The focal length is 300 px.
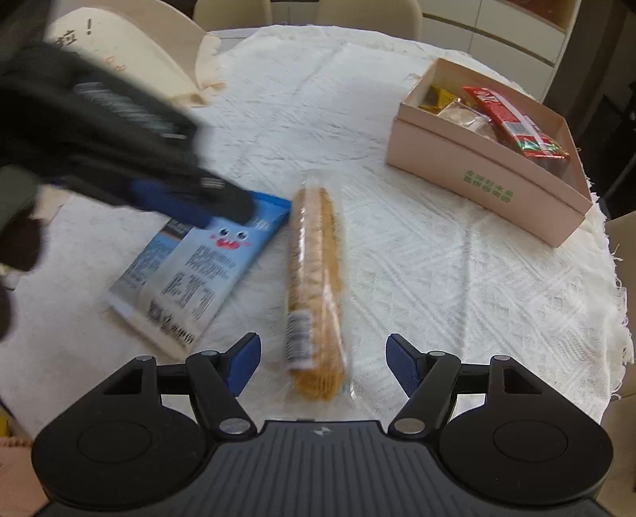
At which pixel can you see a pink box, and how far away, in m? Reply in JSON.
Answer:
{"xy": [485, 187], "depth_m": 0.231}

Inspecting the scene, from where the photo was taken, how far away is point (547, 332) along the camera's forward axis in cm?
18.7

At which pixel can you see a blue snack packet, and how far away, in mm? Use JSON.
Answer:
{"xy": [199, 271], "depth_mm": 198}

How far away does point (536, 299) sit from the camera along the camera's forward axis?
20.2cm

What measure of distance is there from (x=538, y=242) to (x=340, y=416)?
0.24 m

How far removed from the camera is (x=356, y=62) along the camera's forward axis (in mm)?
406

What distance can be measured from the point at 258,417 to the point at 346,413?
5.4 cm

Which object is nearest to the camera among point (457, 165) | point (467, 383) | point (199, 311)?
point (467, 383)

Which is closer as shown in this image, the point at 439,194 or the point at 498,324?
the point at 498,324

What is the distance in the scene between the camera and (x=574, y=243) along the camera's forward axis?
23.4 cm

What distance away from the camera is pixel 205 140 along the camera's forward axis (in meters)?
0.29

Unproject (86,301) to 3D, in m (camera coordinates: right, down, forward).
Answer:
(-0.202, 0.028, 0.194)

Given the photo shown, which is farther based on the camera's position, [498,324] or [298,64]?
[298,64]

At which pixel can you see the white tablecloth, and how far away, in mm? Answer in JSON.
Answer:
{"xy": [437, 278], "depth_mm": 211}

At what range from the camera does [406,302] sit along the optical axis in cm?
20.1

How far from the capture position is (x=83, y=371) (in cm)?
16.5

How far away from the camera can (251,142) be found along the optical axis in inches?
11.34

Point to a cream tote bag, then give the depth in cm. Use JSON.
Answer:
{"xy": [131, 56], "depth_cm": 26.3}

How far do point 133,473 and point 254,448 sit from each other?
0.03 m

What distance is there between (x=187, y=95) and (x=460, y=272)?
0.41 m

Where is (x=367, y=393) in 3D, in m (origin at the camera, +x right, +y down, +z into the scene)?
(0.028, 0.077, 0.170)

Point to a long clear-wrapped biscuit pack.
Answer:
[316,286]
